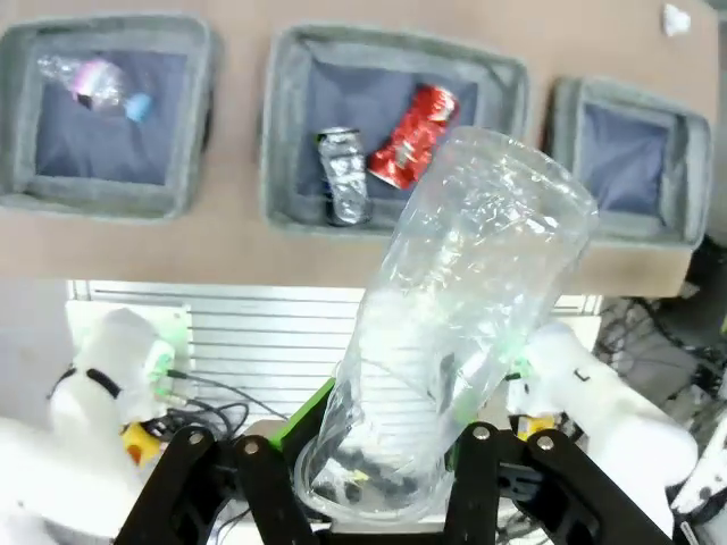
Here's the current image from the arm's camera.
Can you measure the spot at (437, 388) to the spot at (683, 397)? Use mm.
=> 3110 millimetres
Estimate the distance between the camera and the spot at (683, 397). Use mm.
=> 2168 millimetres
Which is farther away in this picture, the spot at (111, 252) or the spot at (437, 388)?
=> the spot at (111, 252)
